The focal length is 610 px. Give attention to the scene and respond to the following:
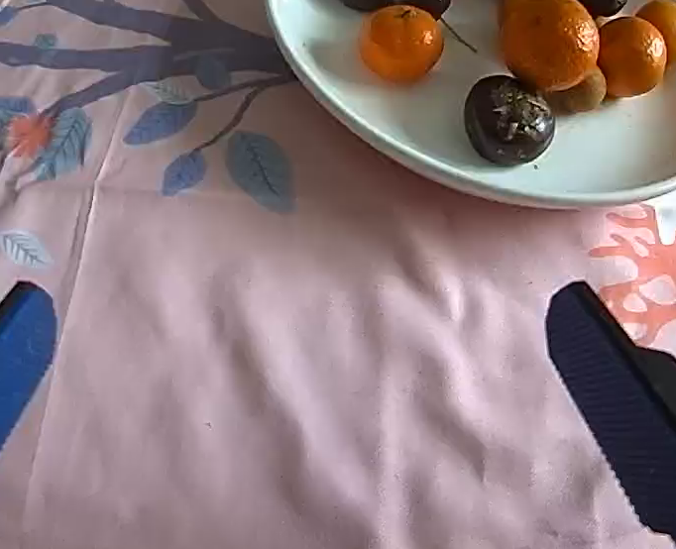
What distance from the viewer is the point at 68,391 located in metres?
0.199

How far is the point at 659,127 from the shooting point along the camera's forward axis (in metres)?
0.269

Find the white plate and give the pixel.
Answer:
(497, 176)

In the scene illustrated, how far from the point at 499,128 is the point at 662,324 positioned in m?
0.109

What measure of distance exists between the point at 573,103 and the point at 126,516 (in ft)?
0.826

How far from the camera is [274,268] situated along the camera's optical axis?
22.9 centimetres

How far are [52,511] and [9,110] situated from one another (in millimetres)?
187

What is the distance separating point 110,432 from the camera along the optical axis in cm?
19.5

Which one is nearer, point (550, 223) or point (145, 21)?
point (550, 223)

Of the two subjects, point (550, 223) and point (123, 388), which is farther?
point (550, 223)

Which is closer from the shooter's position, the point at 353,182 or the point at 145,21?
the point at 353,182

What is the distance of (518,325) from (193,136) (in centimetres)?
15.7

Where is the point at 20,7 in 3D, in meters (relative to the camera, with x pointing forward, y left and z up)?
(0.291, 0.184, 0.145)

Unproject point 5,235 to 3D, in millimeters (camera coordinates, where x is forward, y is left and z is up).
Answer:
(223, 134, 10)

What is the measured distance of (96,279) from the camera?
21.9 centimetres

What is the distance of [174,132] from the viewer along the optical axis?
0.836ft

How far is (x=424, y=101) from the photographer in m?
0.265

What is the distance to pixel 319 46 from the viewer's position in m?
0.271
